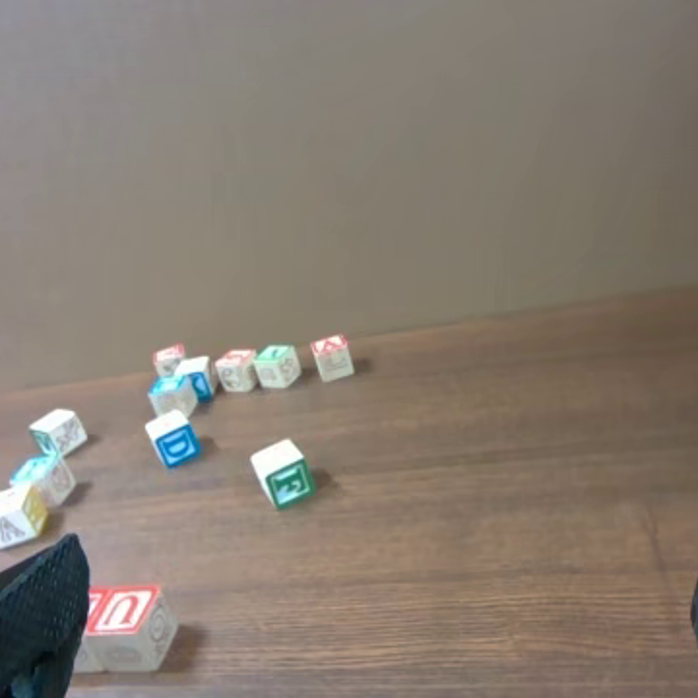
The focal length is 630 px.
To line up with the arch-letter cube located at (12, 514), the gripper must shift left.
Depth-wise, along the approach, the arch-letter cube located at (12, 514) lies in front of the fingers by twenty-eight centimetres.
